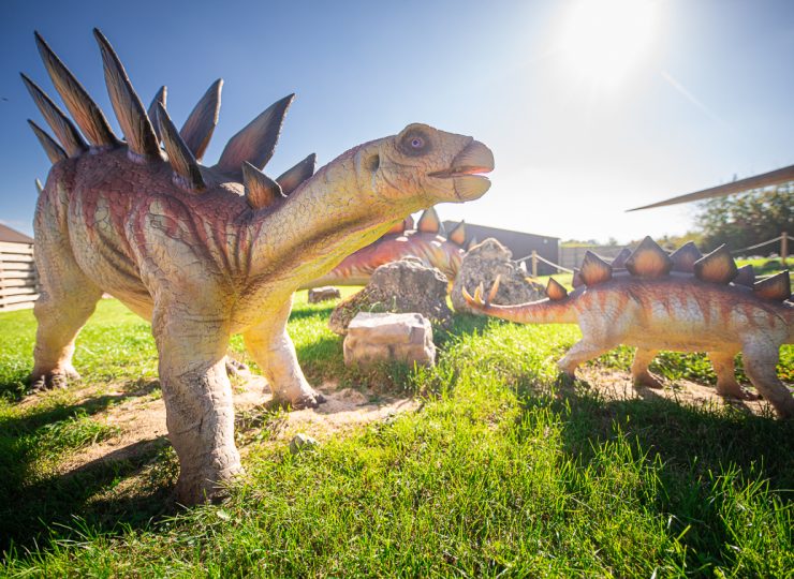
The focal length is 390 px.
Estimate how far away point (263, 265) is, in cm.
161.0
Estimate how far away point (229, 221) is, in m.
1.625
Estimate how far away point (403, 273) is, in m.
3.724
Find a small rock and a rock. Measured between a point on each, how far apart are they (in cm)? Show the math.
Small rock: at (390, 339), depth: about 267.3 cm
Rock: at (398, 294), depth: about 364.5 cm
Gap across the image: about 30.2 cm
Depth gap = 364.5 - 267.3 = 97.2 cm
Straight-line distance = sqrt(gap across the image^2 + depth gap^2) = sqrt(30.2^2 + 97.2^2) = 101.8 cm
